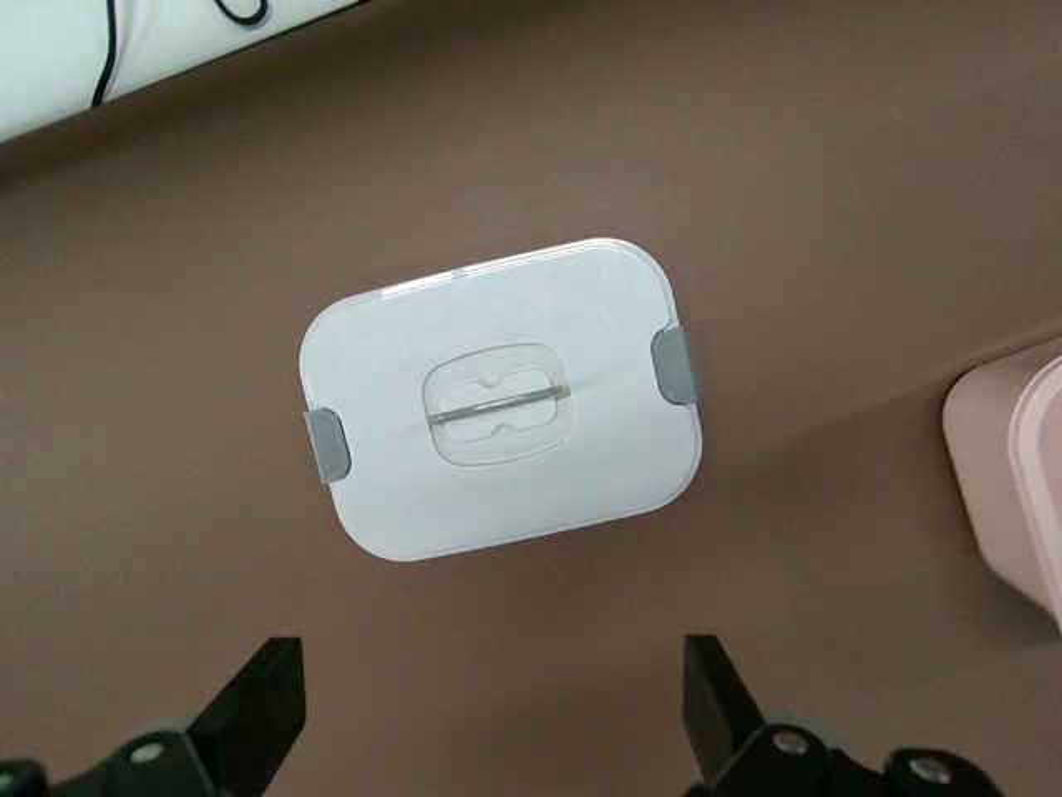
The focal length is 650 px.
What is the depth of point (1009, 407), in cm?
41.5
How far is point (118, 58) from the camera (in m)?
0.531
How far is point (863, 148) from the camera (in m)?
0.509
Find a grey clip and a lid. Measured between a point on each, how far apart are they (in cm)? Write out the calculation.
Grey clip: at (322, 422), depth ≈ 55.5 cm
Lid: at (506, 399), depth ≈ 54.4 cm
Gap in the image plane ≈ 16.1 cm
Depth gap = 55.5 − 54.4 = 1.1 cm
Distance = √(gap in the image plane² + depth gap²) = √(16.1² + 1.1²) = 16.1 cm
